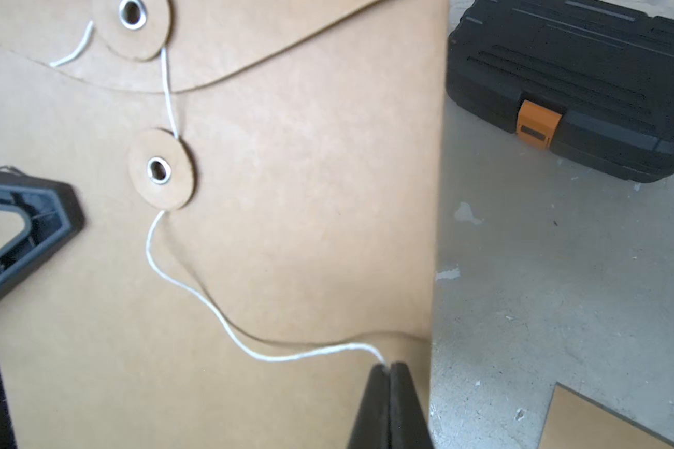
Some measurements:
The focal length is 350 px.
dist the black tool case @ (632, 74) to the orange latch @ (539, 119)?
Options: 3.4 in | 6.9 in | 1.7 in | 13.8 in
3.4 in
What's the minimum gripper opening that fits around the orange latch?
Options: 0.7 in | 1.4 in
1.4 in
Give the depth of the black tool case @ (632, 74) relative to the camera.
Options: 18.6 in | 12.6 in
12.6 in
